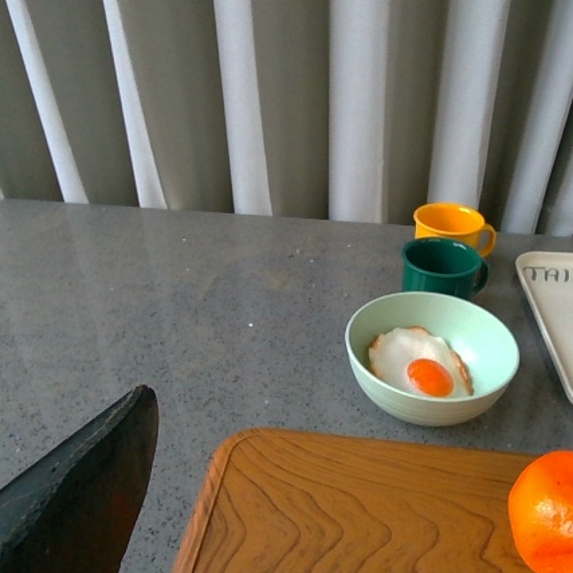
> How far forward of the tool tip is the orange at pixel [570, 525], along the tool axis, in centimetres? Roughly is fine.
9 cm
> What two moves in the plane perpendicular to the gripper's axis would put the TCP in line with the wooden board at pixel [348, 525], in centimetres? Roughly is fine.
1 cm right, 21 cm down
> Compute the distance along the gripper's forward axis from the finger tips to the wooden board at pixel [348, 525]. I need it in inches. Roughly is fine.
5 in
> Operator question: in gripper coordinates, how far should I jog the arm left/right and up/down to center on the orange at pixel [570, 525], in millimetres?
116 mm right, 162 mm down
